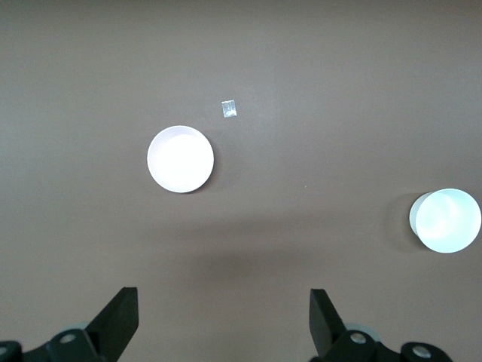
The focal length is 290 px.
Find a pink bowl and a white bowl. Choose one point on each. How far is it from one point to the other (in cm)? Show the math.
Pink bowl: at (181, 158), depth ≈ 56.1 cm
White bowl: at (446, 219), depth ≈ 56.3 cm
Difference in the image plane ≈ 52.8 cm
Depth difference = 56.3 - 56.1 = 0.2 cm
Straight-line distance = sqrt(difference in the image plane^2 + depth difference^2) = sqrt(52.8^2 + 0.2^2) = 52.8 cm
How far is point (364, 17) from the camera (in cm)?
53.5
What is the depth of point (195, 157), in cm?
56.0
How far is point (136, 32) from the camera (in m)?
0.542
